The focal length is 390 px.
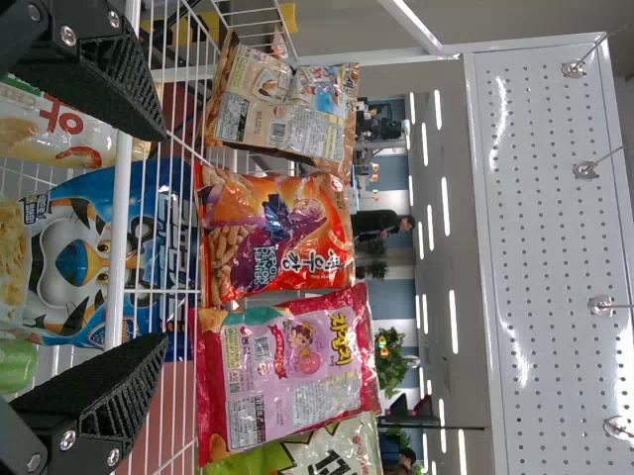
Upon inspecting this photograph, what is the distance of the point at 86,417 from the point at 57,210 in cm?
45.7

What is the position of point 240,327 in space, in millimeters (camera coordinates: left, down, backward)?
(95, 108, -456)

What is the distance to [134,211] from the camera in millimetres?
486

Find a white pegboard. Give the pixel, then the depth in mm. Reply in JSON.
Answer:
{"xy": [555, 248], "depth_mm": 483}

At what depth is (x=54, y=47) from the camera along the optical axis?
99 millimetres

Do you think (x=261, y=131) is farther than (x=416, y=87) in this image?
No

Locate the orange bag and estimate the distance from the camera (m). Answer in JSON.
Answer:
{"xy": [278, 233], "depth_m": 0.487}

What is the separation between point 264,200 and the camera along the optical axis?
48.7 centimetres

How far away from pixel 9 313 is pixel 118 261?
260 millimetres

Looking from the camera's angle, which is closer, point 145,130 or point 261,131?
point 145,130

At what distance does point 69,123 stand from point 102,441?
1.687ft

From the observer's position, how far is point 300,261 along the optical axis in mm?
504

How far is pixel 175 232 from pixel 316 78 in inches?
10.96

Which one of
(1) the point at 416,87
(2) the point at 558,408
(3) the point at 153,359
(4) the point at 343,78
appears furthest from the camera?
(1) the point at 416,87

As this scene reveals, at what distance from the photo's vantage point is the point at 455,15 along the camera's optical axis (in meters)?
1.820

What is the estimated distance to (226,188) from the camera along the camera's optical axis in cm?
46.4

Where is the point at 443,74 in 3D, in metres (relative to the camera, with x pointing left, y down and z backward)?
(-0.660, -0.873, -2.103)

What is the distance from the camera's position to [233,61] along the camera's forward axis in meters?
0.500

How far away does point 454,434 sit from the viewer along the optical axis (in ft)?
18.080
